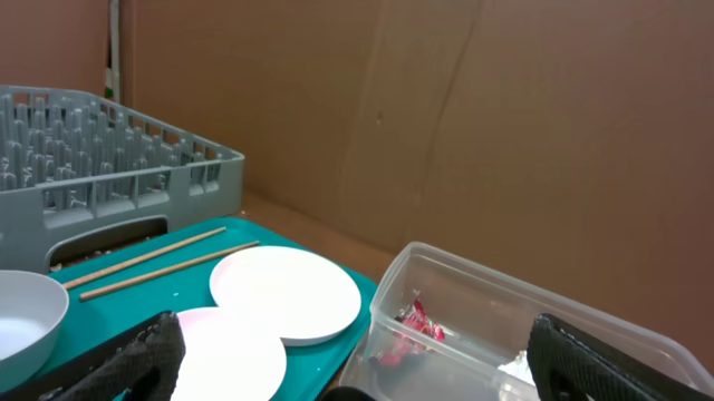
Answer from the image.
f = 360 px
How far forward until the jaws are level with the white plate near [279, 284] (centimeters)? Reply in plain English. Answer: In the gripper's forward direction, the gap from the tips to the white plate near [279, 284] measures 31.0 centimeters.
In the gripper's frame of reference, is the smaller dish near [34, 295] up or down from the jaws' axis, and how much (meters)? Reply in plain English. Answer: For the arm to point straight at the smaller dish near [34, 295], its up/down shift in the gripper frame is 0.141 meters down.
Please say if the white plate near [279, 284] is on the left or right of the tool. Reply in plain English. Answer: To center on the white plate near [279, 284], the arm must translate left.
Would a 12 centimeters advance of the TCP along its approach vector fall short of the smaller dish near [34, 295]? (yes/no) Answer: Yes
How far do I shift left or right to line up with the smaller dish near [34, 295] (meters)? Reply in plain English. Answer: The lateral offset of the smaller dish near [34, 295] from the gripper fingertips is 0.287 meters to the left.
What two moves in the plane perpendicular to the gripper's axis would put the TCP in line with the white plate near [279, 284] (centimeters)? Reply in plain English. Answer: To line the gripper up with the white plate near [279, 284] in its own frame, it should move 9.9 centimeters to the left and 22.6 centimeters down.
